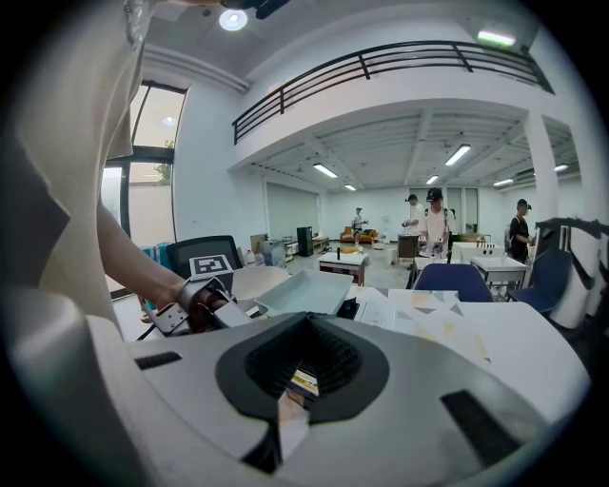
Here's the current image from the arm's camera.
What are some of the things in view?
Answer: Chairs, tables, people, a tray, a railing, ceiling lights
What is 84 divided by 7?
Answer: 12
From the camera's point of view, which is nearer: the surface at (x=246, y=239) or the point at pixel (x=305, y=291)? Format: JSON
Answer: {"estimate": "point at pixel (x=305, y=291)"}
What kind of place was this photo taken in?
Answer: A large indoor room with a balcony
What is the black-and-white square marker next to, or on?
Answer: It's by the dark chair on the left
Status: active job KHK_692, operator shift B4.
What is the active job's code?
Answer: KHK_692
